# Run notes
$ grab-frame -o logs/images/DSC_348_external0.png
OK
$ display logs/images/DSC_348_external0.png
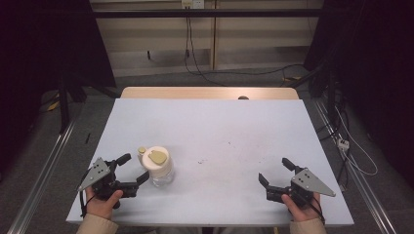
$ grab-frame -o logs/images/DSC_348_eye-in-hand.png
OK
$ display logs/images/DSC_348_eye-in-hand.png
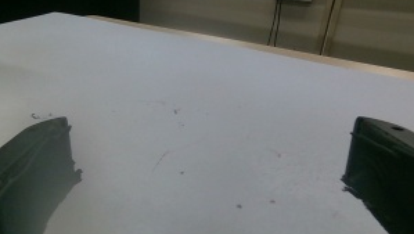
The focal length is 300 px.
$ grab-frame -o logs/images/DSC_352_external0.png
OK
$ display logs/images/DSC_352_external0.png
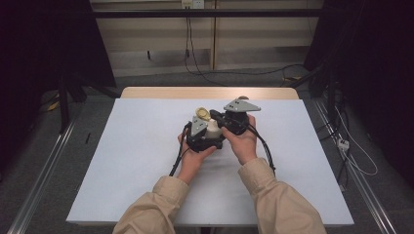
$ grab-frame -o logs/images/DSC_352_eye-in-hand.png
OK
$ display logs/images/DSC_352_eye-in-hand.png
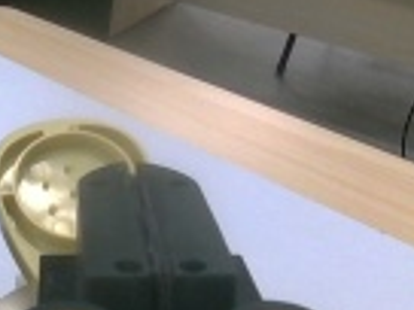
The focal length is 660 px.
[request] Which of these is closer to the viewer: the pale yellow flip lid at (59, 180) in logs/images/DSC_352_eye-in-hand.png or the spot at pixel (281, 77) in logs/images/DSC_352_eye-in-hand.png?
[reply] the pale yellow flip lid at (59, 180) in logs/images/DSC_352_eye-in-hand.png
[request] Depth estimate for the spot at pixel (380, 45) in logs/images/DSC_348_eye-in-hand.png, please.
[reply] I'd estimate 137.4cm.
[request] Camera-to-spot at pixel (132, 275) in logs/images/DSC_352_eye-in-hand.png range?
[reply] Maybe 8.0cm.
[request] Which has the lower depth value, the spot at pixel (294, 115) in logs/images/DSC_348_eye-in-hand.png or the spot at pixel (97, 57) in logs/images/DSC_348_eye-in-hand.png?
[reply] The nearer one is the spot at pixel (294, 115) in logs/images/DSC_348_eye-in-hand.png.
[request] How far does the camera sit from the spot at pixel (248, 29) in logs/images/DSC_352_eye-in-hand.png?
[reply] Somewhere near 205.6cm.
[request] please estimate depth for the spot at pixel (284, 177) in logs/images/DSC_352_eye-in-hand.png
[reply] Approximately 41.3cm.
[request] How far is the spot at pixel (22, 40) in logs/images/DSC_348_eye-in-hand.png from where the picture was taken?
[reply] The spot at pixel (22, 40) in logs/images/DSC_348_eye-in-hand.png sits about 44.7cm away.
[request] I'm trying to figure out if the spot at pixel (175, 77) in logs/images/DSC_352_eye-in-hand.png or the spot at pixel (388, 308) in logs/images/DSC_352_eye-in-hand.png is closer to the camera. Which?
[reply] Pretty sure it's the spot at pixel (388, 308) in logs/images/DSC_352_eye-in-hand.png.
